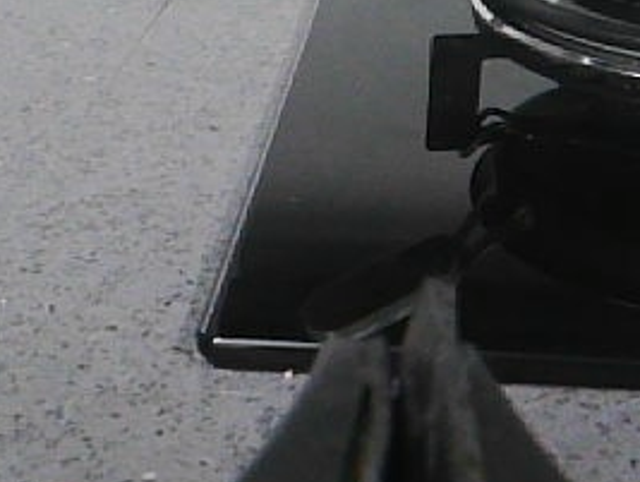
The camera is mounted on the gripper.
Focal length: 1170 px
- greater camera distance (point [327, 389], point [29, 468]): point [29, 468]
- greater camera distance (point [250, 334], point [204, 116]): point [204, 116]
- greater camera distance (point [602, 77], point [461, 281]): point [602, 77]
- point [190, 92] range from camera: 387 mm
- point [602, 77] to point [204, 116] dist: 130 mm
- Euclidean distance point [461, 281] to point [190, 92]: 146 mm
